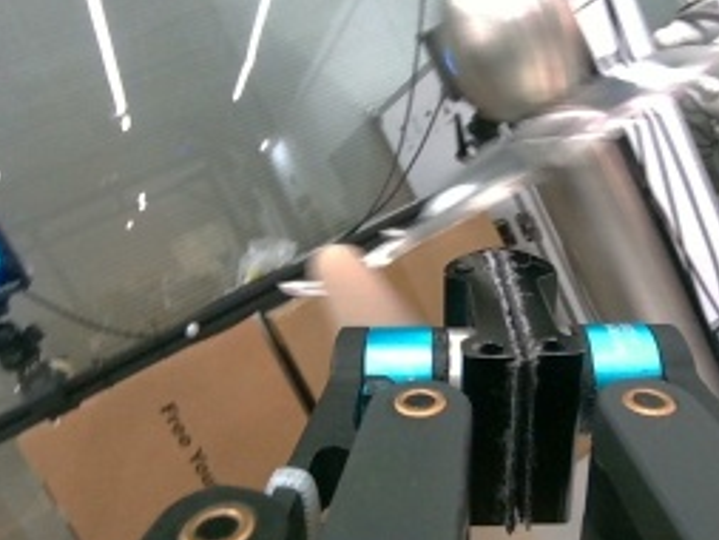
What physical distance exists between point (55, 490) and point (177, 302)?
1.015 metres

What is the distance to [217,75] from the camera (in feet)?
8.482

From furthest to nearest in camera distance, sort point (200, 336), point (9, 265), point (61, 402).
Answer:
point (200, 336)
point (61, 402)
point (9, 265)

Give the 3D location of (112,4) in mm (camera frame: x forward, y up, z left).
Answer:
(2472, 1008, 926)

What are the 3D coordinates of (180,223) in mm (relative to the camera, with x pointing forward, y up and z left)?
(2524, 183, 691)

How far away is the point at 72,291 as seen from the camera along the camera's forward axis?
241.7cm

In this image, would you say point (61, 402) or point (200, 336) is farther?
point (200, 336)

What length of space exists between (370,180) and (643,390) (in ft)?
8.834

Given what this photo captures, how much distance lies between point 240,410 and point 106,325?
97.4 cm

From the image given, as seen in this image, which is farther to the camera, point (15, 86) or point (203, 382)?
point (15, 86)

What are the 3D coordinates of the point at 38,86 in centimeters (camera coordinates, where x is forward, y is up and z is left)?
(240.2, 66.7, 115.7)

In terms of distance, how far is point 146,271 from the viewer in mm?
2482

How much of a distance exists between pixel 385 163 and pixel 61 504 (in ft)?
5.858

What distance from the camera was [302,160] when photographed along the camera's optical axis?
2.661 meters

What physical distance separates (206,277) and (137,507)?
1077 millimetres

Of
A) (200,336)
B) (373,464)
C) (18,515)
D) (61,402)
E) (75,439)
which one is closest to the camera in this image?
(373,464)

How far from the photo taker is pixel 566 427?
8.7 centimetres

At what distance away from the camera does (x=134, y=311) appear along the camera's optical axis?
2.462m

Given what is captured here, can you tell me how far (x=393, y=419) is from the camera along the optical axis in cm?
6.8

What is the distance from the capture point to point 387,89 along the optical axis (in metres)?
2.775

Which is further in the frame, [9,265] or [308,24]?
[308,24]

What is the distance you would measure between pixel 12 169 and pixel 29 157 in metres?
0.069

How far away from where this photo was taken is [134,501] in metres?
1.620
